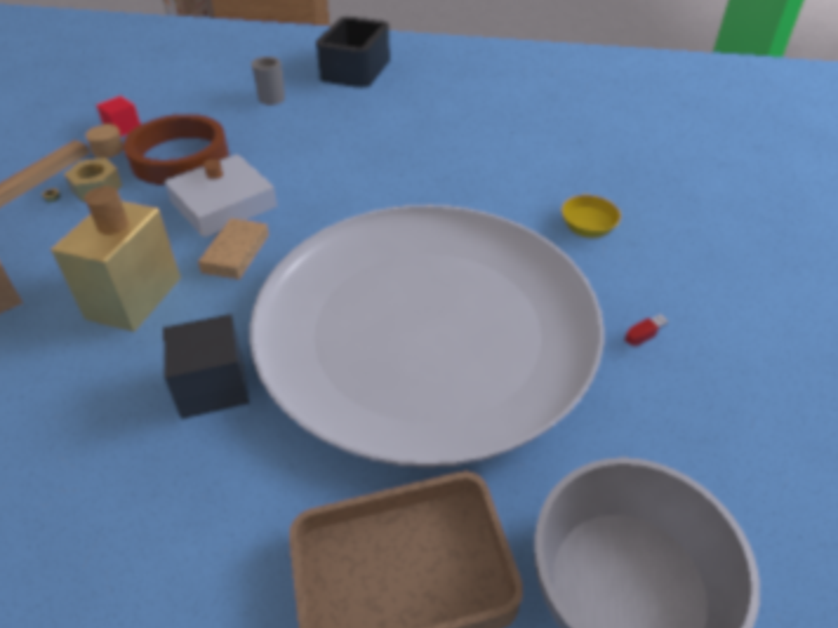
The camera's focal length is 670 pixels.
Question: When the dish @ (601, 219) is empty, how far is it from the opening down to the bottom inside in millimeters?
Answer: Approximately 10 mm.

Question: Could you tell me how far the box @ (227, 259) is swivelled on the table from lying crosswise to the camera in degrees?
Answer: Approximately 76°.

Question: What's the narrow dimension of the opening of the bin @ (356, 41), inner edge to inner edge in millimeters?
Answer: Approximately 50 mm.

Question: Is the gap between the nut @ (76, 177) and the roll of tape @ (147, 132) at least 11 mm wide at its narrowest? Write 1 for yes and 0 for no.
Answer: 1

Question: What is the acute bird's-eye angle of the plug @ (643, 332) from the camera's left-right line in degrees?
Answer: Approximately 31°.

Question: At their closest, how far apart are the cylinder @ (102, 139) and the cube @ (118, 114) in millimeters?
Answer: Approximately 8 mm.

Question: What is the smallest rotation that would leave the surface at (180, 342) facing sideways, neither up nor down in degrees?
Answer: Approximately 90°.

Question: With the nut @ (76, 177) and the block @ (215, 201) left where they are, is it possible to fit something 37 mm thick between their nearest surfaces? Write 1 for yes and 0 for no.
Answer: 1

